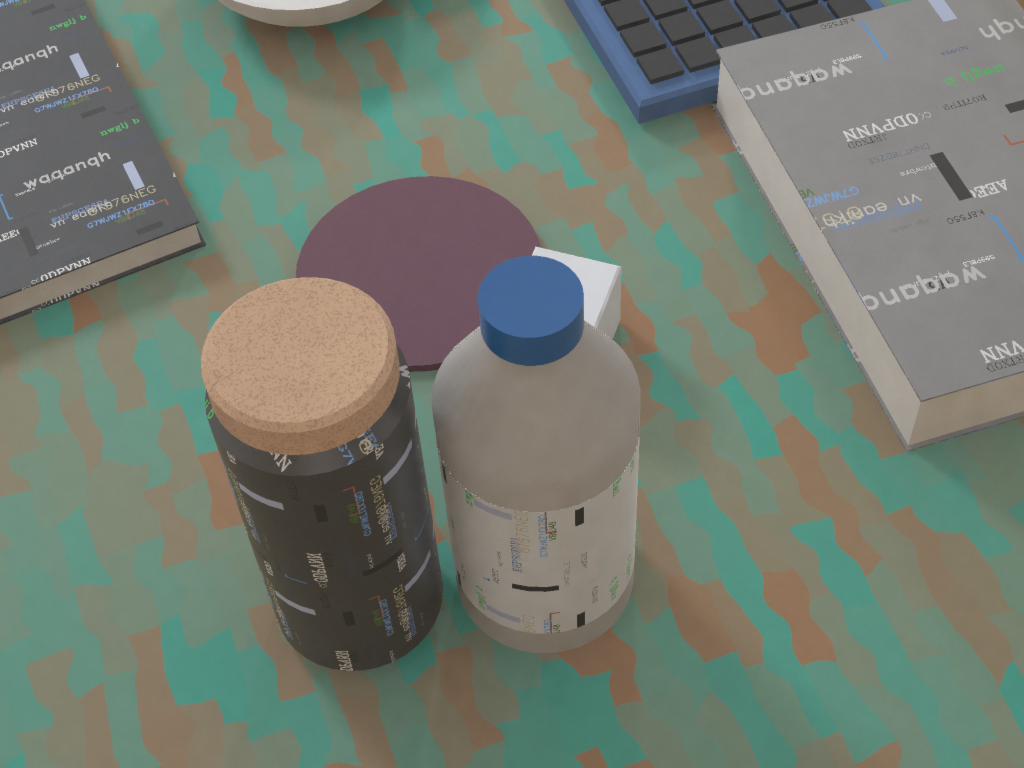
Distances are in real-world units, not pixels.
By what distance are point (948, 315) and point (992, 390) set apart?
0.03m

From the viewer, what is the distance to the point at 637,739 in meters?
0.53

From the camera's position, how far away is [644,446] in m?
0.60

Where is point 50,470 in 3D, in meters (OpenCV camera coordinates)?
(-0.178, 0.033, 0.609)

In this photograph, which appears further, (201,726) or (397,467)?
(201,726)

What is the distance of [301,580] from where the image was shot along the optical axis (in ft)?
1.63

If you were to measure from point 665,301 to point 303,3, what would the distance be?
0.25 metres

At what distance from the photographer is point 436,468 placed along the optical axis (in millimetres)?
602

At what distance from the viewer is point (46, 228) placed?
66.3cm

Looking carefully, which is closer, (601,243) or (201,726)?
(201,726)

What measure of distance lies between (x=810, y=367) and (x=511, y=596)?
17.2 cm

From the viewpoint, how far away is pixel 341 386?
439 millimetres

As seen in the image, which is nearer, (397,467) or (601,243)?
(397,467)

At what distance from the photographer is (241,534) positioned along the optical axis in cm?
58.8

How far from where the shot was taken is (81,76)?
718mm

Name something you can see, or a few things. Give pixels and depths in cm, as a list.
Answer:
- coaster [419,256]: 66.0 cm

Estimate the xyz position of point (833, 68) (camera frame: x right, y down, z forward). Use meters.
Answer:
(0.137, -0.135, 0.674)

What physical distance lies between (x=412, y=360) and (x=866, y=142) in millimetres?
207
